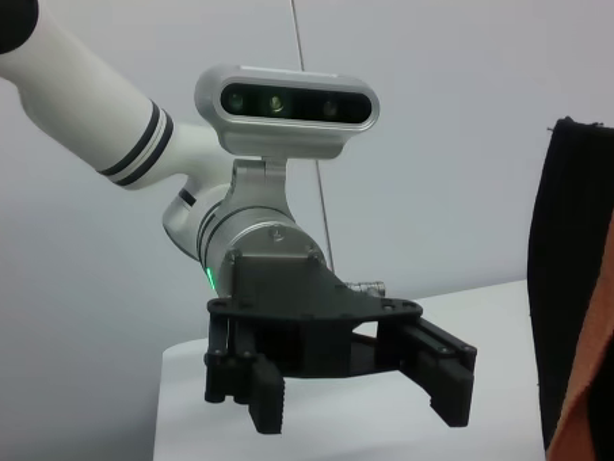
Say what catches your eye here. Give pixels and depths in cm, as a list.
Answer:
- bag (579, 274): 29.0 cm

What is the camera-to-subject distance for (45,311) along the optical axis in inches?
30.73

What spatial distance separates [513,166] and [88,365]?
470mm

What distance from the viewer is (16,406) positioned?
786mm

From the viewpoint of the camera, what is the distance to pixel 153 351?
806 mm

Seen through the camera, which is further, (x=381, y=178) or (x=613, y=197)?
(x=381, y=178)

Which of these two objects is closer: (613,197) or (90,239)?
(613,197)

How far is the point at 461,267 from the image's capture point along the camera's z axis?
85.6 centimetres

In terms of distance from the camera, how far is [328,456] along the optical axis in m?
0.545

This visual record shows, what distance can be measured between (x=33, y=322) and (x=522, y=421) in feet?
1.523

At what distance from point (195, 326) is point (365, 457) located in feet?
1.038

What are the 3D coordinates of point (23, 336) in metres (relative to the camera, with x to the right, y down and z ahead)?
(-0.269, 0.101, 0.779)

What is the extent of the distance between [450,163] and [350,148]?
0.350ft

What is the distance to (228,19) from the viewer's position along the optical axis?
0.769 m

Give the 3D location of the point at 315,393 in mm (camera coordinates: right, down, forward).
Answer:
(6, 130, 652)

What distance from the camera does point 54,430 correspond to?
796 mm

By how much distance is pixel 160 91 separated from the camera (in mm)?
767
